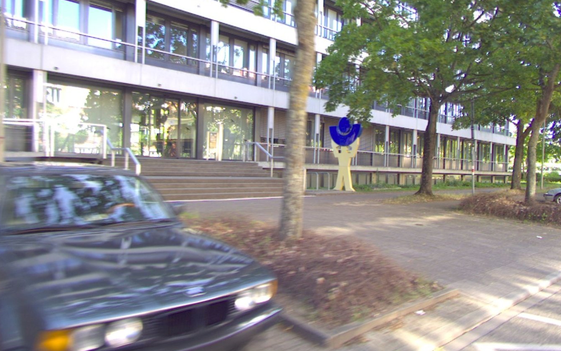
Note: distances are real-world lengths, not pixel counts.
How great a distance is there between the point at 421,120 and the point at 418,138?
138 cm

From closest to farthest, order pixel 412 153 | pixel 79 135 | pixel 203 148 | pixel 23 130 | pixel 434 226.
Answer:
pixel 434 226 < pixel 23 130 < pixel 79 135 < pixel 203 148 < pixel 412 153

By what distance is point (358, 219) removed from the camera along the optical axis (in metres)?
10.4

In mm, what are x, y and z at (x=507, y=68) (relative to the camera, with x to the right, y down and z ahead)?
(7031, -3202, 13104)

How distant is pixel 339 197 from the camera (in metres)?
16.3

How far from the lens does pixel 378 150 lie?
95.3 ft

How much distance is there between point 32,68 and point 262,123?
38.5 feet

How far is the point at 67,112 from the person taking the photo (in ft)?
55.3

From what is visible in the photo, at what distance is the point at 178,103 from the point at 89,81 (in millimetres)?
5884

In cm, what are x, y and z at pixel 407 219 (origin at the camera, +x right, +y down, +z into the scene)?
(326, 109, 1076)

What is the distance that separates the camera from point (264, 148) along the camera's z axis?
23531mm

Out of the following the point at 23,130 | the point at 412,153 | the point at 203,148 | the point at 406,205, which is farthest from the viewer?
the point at 412,153

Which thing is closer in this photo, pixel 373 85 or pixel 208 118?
pixel 373 85

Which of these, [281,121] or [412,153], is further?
[412,153]

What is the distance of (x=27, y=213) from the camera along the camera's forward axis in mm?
3997

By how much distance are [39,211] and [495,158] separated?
1935 inches

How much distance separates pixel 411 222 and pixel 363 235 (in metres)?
2.71

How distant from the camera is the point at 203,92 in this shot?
19.2 m

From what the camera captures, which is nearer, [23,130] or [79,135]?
[23,130]

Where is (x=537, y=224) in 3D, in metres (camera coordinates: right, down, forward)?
(6.88, 1.25, 11.36)

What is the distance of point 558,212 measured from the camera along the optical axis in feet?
38.4

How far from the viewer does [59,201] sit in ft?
16.3

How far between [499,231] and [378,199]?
6.34m
